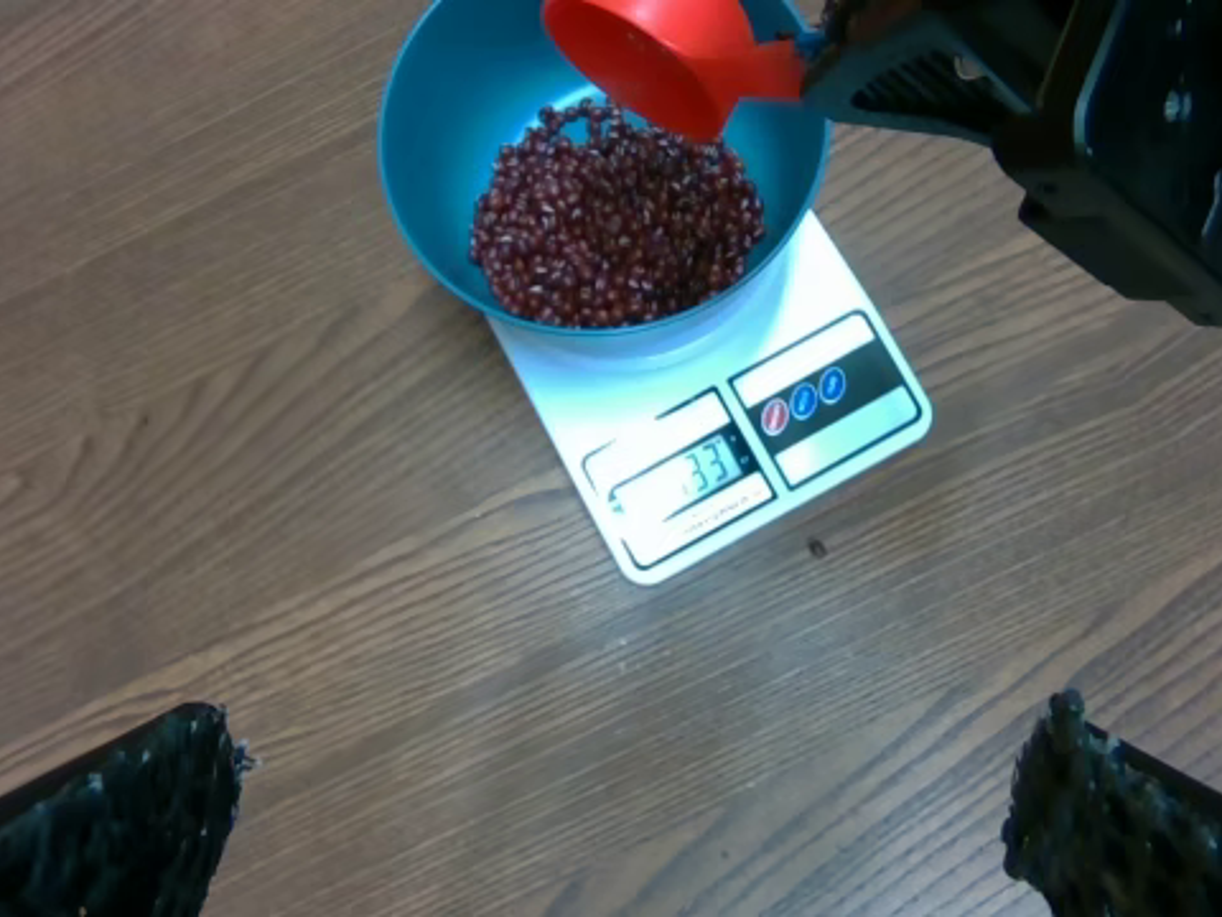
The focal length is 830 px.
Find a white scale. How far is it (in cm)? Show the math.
Pixel: (719, 416)
Edges: (564, 458), (868, 298)
Size in pixels = sqrt((868 - 564)^2 + (458 - 298)^2) = 344 px
Physical size ≈ 15.2 cm
Distance = focal length * physical size / size in pixels = 830 * 15.2 / 344 = 36.7 cm
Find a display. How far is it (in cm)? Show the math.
Pixel: (691, 475)
Edges: (625, 511), (732, 453)
Size in pixels = sqrt((732 - 625)^2 + (511 - 453)^2) = 122 px
Physical size ≈ 5.3 cm
Distance = focal length * physical size / size in pixels = 830 * 5.3 / 122 = 36.1 cm
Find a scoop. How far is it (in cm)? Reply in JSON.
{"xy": [668, 52], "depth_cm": 23.3}
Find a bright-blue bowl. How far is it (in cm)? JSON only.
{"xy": [479, 67], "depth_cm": 34.8}
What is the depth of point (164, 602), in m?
0.384
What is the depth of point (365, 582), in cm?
37.9
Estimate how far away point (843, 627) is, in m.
0.359
